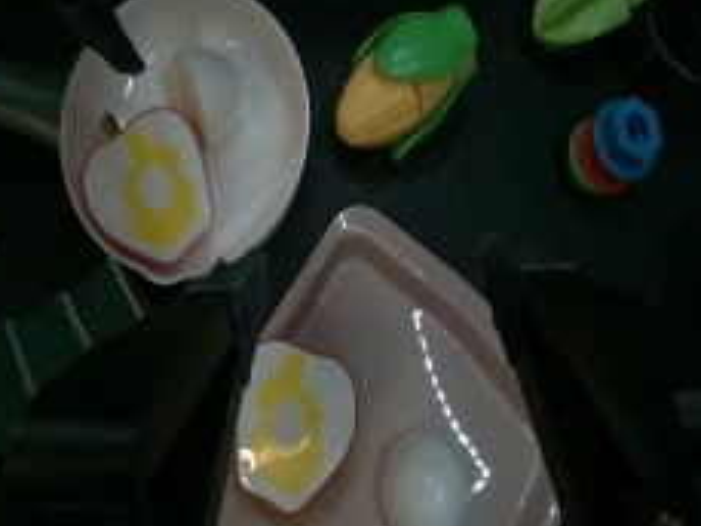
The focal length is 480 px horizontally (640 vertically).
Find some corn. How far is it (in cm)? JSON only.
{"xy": [411, 77], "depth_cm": 24.3}
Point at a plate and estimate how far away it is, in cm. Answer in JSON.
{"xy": [203, 41], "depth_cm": 26.3}
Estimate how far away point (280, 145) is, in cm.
24.8
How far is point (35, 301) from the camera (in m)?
0.231
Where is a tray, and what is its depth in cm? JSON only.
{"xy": [417, 328], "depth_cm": 24.5}
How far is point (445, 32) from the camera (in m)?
0.250
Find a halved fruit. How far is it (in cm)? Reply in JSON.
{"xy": [289, 420], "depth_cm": 21.0}
